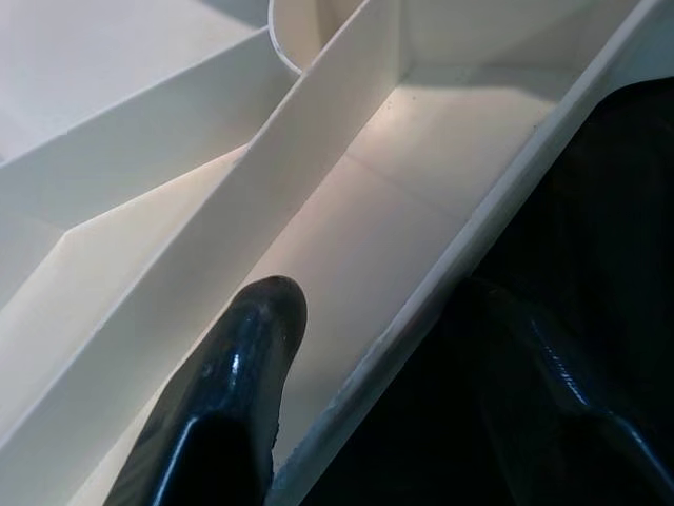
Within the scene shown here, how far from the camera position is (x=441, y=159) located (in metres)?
0.143

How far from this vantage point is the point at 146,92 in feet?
0.510

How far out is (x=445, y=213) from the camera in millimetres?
133

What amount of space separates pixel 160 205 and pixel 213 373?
153mm

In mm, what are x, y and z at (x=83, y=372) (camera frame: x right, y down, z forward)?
(-70, 33, 116)

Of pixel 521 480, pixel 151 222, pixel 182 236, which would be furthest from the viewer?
pixel 151 222

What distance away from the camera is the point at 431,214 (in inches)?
5.35

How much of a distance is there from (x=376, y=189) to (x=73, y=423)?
0.378ft

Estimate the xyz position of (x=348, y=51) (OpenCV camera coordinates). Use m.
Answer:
(0.002, -0.063, 0.135)

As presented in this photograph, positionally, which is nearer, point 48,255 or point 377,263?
point 377,263

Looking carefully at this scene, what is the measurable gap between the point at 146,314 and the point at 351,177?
8.2cm

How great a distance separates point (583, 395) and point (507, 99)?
0.365 ft

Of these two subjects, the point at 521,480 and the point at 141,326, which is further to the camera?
the point at 141,326

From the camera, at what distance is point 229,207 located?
5.12 inches

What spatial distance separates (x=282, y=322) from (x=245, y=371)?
15mm

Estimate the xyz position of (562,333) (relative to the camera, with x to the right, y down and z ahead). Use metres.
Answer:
(0.036, 0.013, 0.070)

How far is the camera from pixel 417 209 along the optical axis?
0.455 feet

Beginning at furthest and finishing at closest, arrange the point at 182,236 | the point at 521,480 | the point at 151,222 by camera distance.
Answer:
the point at 151,222 > the point at 182,236 > the point at 521,480

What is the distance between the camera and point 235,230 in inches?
5.40

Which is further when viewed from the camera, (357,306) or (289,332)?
(357,306)

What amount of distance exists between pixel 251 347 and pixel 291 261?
85mm

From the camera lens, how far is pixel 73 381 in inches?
4.55

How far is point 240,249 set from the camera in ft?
0.474
